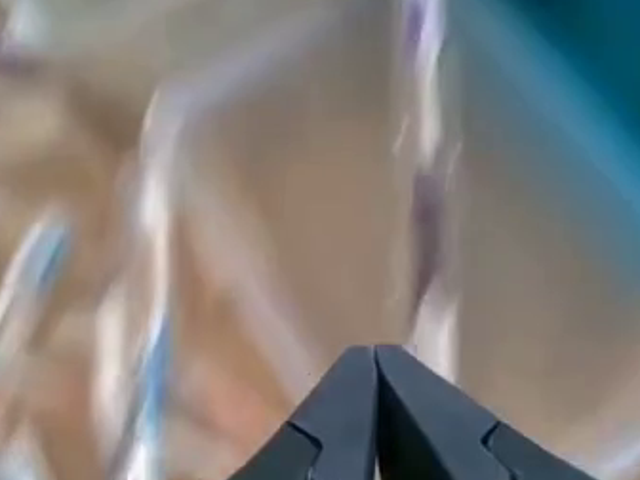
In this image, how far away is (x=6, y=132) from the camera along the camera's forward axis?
27.9cm

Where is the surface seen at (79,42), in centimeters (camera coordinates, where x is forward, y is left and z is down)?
(30.1, 11.6, -9.5)

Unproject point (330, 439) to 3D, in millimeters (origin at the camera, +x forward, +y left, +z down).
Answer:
(69, -1, 23)

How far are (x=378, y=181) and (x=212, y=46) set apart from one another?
102 millimetres

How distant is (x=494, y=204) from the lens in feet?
0.842

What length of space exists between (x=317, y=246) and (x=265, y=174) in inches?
1.60

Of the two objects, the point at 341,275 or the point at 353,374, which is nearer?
the point at 353,374

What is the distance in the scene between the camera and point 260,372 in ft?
0.808

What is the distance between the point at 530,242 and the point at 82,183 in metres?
0.196

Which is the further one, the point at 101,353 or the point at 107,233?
the point at 107,233

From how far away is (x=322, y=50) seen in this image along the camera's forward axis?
0.270 metres

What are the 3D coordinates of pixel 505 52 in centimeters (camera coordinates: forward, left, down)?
(22.4, -6.7, -6.7)

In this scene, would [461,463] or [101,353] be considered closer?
[461,463]

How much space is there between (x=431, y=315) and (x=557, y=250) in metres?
0.066

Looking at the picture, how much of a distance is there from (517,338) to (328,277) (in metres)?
0.079

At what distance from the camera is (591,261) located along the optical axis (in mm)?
244

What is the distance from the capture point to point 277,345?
24.9 cm

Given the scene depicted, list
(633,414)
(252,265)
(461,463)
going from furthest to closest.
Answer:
(252,265), (633,414), (461,463)

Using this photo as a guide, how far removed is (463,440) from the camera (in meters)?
0.069

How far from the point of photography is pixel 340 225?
0.261 meters

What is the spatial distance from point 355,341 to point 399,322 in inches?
0.75

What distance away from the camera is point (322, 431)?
0.071 m

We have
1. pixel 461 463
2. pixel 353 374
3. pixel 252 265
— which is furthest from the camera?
pixel 252 265
